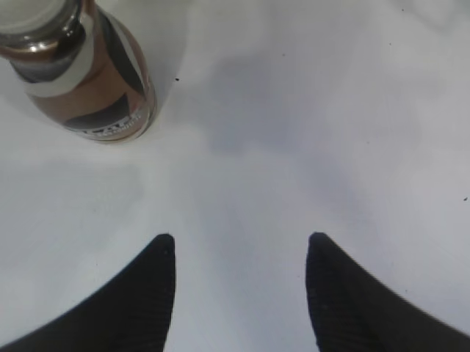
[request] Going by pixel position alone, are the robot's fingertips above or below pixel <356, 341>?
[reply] above
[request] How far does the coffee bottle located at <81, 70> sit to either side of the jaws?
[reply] left 5.8 centimeters
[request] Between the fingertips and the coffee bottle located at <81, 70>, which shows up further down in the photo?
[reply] the fingertips
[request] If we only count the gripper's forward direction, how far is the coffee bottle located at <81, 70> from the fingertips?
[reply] ~3.5 centimeters
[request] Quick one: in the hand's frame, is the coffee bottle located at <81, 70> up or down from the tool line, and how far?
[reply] up 5.7 centimeters
